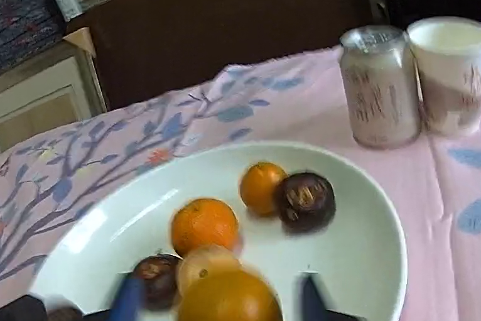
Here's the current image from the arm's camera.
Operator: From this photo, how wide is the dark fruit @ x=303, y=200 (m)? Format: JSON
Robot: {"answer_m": 0.040}
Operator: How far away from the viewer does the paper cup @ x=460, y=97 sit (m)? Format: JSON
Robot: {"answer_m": 0.260}
